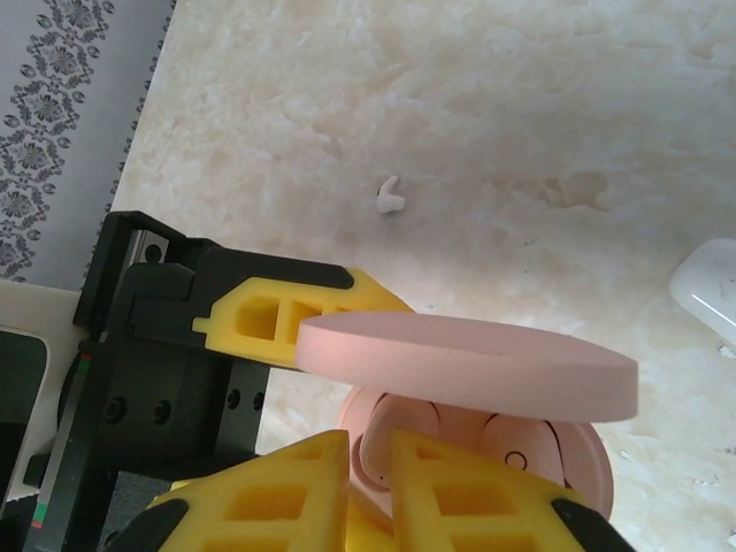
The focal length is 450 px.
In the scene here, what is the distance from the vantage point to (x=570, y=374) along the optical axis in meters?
0.06

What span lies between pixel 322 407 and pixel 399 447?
298 mm

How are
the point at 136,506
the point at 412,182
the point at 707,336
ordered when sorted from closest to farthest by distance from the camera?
the point at 136,506 < the point at 707,336 < the point at 412,182

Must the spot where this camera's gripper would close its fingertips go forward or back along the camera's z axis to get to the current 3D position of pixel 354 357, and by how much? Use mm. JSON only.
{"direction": "back", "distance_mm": 25}

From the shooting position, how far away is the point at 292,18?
0.46m

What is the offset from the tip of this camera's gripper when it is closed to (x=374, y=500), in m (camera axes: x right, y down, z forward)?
(0.001, 0.014, 0.007)

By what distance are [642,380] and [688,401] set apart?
2.5 cm

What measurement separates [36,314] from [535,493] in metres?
0.12

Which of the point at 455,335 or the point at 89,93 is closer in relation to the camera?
the point at 455,335

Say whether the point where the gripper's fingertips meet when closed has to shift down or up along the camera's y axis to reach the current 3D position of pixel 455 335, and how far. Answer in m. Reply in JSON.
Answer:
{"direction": "up", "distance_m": 0.026}

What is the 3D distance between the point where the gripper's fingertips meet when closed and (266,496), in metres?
0.03

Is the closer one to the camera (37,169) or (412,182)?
(412,182)

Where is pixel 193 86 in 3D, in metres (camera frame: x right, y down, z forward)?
(-0.201, -0.224, 0.519)

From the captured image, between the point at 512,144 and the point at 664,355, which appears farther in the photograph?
the point at 512,144

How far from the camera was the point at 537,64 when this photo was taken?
0.33 meters

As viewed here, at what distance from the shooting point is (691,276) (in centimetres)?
24.9

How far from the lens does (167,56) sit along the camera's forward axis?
1.816ft

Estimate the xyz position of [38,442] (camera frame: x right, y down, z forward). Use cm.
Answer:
(-8.1, 4.0, 11.0)

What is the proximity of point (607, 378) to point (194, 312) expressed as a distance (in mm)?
89

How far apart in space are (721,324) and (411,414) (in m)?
0.23

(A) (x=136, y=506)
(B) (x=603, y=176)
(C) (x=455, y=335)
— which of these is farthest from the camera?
(B) (x=603, y=176)

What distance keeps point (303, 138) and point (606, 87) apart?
0.25 m

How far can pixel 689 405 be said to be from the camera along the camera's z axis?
0.25 metres

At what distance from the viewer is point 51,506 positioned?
0.335 feet

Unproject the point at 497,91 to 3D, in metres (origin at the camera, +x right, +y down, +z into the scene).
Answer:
(0.098, -0.144, 0.341)

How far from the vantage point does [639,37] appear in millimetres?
300

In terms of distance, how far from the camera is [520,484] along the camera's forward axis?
0.07 metres
